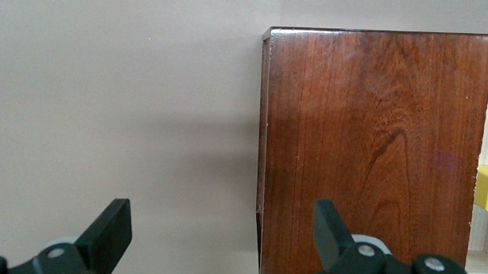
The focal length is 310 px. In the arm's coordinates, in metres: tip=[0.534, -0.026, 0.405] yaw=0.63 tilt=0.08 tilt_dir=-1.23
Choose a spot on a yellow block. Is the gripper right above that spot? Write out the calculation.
Yellow block: at (483, 190)
Going straight down, the gripper lands at: (241, 90)
Error right in the image ≈ 0.339 m
Error up in the image ≈ -0.119 m
Image right, in the arm's axes = (cos(yaw), sin(yaw)) = (cos(0.63), sin(0.63)) = (0.808, 0.589)
Image up, in the arm's axes = (-sin(yaw), cos(yaw)) = (-0.589, 0.808)
Move = error right × image right + error up × image up = 0.339 × (0.808, 0.589) + (-0.119) × (-0.589, 0.808) = (0.344, 0.104) m
New position = tip + move = (0.534, -0.026) + (0.344, 0.104) = (0.878, 0.078) m
Length of the move = √(0.344² + 0.104²) = 0.359 m
Lined up (within 0.02 m)? 0.359 ≥ 0.02, so no
